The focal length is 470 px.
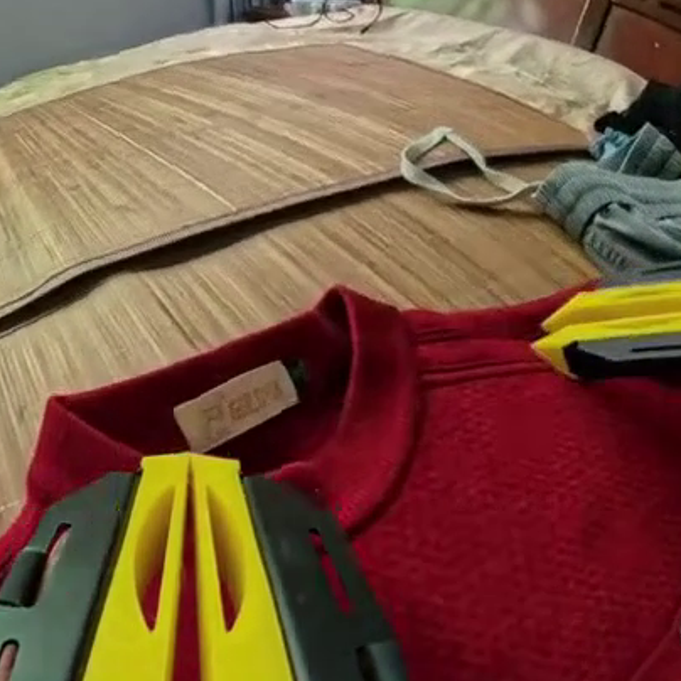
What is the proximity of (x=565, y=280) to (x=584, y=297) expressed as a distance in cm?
9.4

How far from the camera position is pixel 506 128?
667mm

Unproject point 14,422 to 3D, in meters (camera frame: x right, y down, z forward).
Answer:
(-0.185, 0.040, 0.225)

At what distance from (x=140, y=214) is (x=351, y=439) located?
28.0 cm

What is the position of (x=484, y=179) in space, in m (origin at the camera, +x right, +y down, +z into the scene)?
(0.156, -0.169, 0.500)

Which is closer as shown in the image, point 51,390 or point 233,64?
point 51,390

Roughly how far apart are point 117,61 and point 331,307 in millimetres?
1039

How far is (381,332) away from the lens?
0.28 meters

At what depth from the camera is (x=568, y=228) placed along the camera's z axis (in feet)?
1.41

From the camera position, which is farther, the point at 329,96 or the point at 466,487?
the point at 329,96

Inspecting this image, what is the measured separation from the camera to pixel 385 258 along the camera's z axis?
376 millimetres

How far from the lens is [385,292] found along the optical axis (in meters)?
0.35

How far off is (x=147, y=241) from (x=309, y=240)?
0.12 m

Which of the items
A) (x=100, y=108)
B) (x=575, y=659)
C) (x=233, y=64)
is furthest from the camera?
(x=233, y=64)

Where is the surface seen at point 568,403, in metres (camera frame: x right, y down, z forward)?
(0.139, 0.030, 0.279)

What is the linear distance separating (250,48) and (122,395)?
1074mm

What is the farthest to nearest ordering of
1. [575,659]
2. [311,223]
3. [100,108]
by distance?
[100,108] > [311,223] > [575,659]

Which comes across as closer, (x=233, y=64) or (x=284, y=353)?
(x=284, y=353)

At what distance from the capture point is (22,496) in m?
0.19

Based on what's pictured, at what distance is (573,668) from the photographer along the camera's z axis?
167 mm

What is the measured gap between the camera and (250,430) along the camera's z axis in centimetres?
23.0

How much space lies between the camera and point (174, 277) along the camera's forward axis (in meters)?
0.33
